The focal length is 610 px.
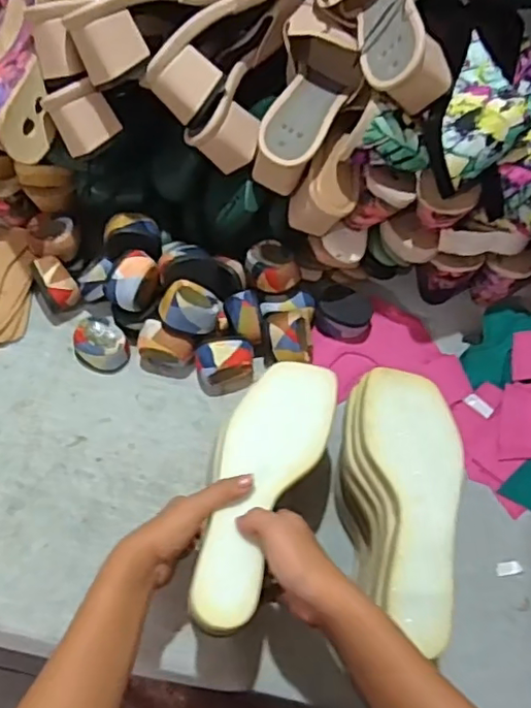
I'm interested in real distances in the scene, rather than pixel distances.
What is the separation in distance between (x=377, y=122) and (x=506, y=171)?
4.98 inches

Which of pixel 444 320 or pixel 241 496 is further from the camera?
pixel 444 320

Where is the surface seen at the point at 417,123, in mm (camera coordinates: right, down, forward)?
(135, -205, 579)

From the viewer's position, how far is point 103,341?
655 millimetres

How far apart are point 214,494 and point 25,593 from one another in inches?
8.77

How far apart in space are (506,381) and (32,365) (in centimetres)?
51.7

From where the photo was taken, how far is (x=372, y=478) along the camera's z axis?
0.517 m

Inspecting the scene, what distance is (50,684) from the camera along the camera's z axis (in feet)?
1.155

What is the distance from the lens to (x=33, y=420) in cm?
63.1

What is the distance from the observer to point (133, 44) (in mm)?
546

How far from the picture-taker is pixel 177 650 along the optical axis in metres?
0.520

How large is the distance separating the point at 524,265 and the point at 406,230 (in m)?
0.131

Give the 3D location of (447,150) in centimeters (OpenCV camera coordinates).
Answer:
(15.4, -17.2, 54.8)

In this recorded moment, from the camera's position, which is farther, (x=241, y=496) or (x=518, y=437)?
(x=518, y=437)

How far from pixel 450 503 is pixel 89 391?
38.6cm

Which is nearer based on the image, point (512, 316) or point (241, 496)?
point (241, 496)

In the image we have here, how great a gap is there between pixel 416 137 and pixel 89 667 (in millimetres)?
509

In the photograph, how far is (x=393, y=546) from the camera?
1.566ft

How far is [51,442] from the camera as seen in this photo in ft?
2.029

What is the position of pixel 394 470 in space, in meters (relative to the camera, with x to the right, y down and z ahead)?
(0.106, 0.097, 0.505)

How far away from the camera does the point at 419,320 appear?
72.7cm

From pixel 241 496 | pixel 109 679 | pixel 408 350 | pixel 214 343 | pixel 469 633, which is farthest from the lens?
pixel 408 350

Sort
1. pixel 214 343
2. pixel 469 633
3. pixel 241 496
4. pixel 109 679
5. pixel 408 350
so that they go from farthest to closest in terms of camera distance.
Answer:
pixel 408 350 → pixel 214 343 → pixel 469 633 → pixel 241 496 → pixel 109 679
